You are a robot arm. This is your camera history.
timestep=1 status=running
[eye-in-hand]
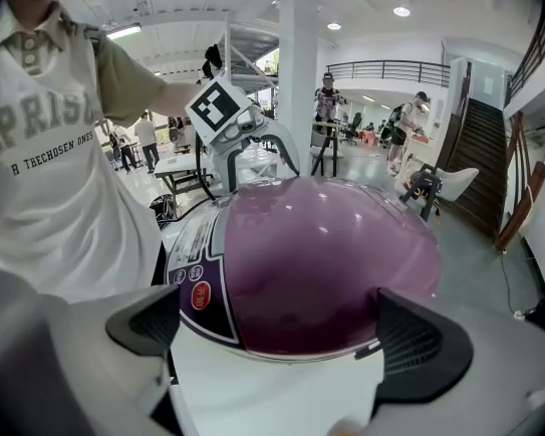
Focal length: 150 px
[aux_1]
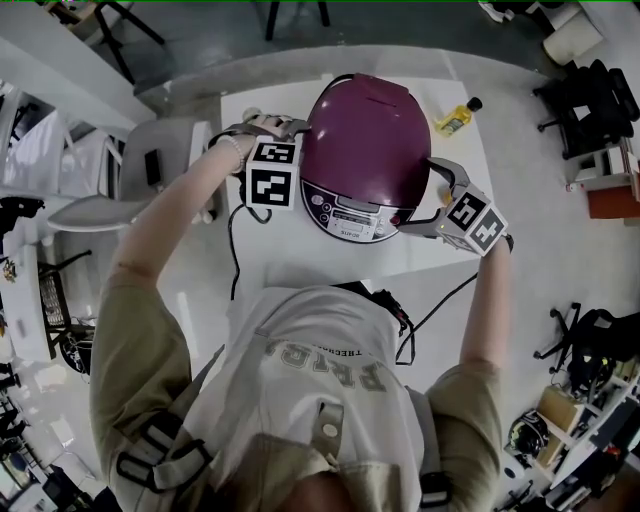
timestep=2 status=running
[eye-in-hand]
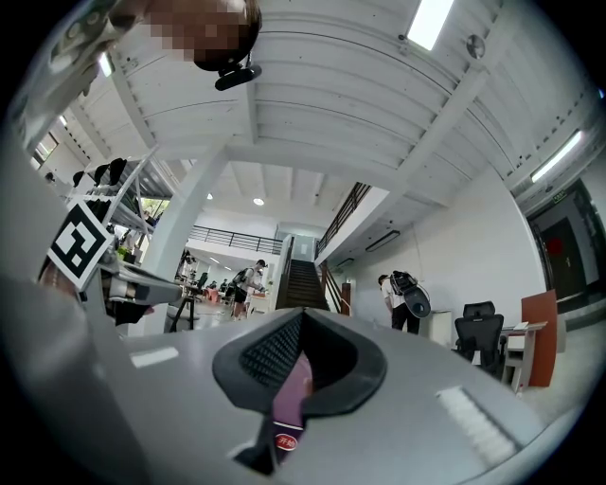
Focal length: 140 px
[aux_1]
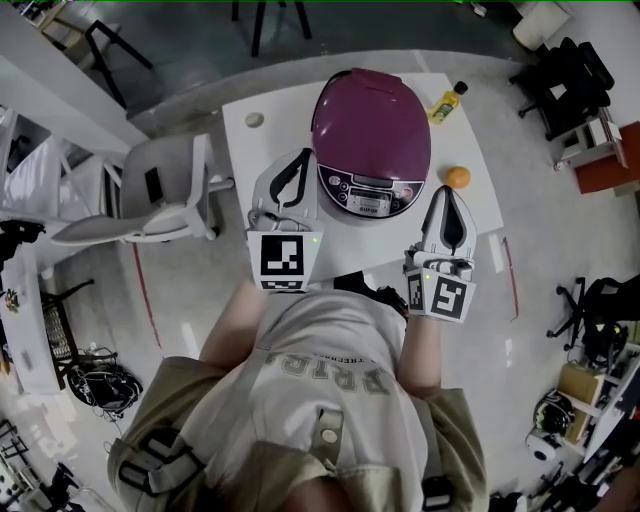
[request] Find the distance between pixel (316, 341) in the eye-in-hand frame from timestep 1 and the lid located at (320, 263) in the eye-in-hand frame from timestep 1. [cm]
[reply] 5.3
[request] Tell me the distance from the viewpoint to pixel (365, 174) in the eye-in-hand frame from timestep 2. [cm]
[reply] 162.8
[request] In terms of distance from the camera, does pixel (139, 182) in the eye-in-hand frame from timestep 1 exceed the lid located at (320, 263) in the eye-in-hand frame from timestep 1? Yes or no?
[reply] yes
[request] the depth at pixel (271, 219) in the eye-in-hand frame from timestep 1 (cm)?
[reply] 12.2
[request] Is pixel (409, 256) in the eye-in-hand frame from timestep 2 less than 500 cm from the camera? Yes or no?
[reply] yes
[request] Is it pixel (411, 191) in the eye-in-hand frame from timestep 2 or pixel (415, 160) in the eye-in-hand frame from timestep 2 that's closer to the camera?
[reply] pixel (415, 160) in the eye-in-hand frame from timestep 2
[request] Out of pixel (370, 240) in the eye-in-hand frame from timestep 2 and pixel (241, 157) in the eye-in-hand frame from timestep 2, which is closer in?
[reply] pixel (241, 157) in the eye-in-hand frame from timestep 2
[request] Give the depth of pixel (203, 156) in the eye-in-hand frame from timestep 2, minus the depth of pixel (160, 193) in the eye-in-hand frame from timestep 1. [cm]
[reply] -111.1
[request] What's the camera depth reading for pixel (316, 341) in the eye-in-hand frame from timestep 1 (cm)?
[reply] 7.7
